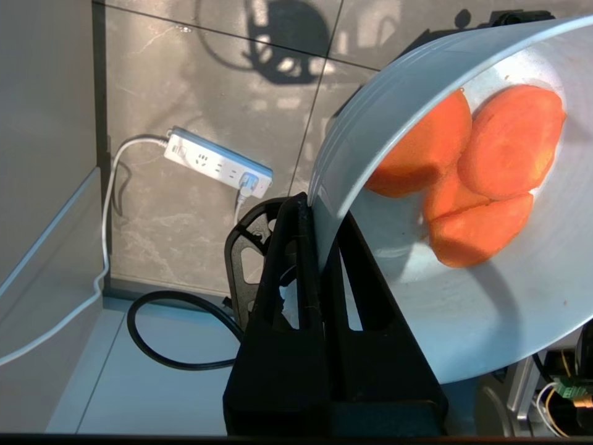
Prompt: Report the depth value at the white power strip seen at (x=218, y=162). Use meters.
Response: 0.761 meters.

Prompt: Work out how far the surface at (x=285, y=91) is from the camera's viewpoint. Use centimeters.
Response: 71.7 centimeters.

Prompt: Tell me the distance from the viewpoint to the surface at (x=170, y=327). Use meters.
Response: 0.906 meters.

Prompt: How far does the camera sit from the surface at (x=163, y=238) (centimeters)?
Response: 89.8 centimeters.

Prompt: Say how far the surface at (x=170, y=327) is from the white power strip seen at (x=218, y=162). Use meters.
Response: 0.409 meters.

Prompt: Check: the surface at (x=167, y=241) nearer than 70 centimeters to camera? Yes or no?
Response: No.

